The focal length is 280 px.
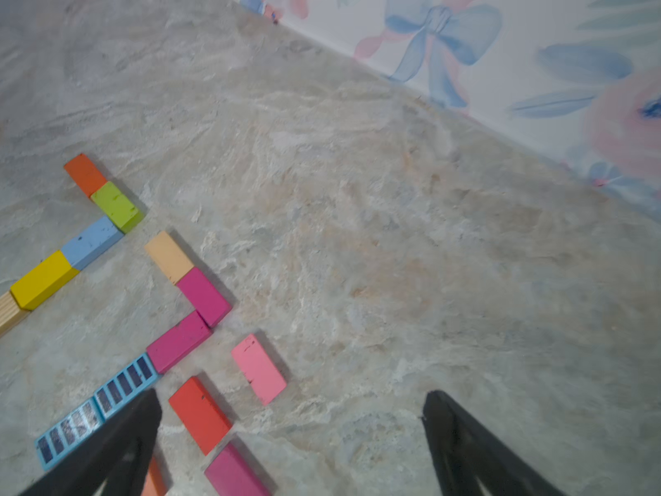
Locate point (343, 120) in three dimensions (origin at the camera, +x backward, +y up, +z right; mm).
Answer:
(-417, 177, 15)

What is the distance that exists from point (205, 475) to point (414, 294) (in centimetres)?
27.5

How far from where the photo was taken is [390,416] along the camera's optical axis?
294mm

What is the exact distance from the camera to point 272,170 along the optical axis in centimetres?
37.3

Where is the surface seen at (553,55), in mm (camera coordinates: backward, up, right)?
(-361, 211, 257)

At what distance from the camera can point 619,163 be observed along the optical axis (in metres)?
0.41

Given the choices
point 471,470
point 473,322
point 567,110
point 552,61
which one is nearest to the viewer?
point 471,470

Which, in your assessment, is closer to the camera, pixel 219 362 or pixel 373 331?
pixel 219 362

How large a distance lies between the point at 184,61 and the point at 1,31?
32.4 centimetres

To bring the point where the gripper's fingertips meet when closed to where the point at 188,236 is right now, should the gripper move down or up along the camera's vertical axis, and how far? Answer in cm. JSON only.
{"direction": "up", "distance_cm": 6.4}

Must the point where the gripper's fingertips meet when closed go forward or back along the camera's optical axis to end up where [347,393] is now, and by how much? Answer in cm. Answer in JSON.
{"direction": "forward", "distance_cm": 20.1}

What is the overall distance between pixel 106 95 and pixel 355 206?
0.40 m

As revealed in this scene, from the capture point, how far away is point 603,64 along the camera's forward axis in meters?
0.35

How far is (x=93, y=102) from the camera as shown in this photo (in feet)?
1.22

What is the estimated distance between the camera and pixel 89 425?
23.8cm

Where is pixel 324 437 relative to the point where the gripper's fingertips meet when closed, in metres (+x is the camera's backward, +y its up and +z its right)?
(-0.184, -0.125, 0.004)

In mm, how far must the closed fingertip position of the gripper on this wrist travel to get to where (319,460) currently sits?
227

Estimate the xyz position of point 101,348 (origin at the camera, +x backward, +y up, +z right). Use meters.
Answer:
(-0.272, -0.101, -0.248)

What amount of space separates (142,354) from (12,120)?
0.39 metres

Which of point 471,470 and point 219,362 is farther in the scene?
point 219,362

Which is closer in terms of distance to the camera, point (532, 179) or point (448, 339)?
point (448, 339)

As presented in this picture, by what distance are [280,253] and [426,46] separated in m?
0.34

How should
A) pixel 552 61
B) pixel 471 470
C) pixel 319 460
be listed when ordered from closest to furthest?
pixel 471 470 < pixel 319 460 < pixel 552 61

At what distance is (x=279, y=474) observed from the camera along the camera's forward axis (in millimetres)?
262

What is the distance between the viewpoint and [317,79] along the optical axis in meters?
0.44

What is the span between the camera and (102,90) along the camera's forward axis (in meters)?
0.38
